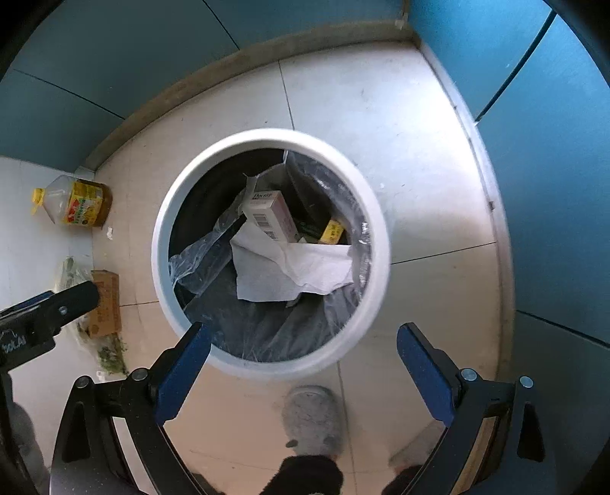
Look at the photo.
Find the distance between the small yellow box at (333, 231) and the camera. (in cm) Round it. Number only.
30
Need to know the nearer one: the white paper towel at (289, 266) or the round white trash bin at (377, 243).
round white trash bin
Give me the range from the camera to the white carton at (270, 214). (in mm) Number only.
283
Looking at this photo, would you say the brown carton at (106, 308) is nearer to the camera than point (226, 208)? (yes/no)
No.
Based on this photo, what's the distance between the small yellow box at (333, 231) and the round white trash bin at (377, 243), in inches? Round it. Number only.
5
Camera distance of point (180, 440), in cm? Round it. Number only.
59
